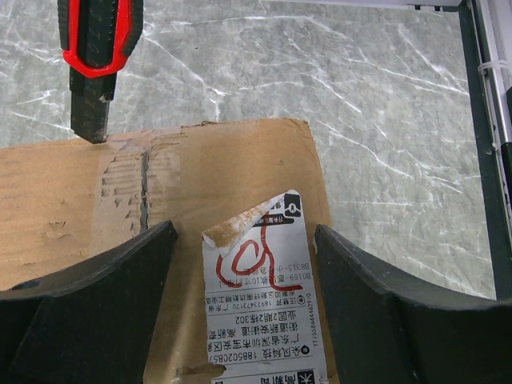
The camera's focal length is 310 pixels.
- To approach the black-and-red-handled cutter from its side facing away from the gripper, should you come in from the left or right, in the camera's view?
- Left
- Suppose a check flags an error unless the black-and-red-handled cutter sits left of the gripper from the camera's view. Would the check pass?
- Yes
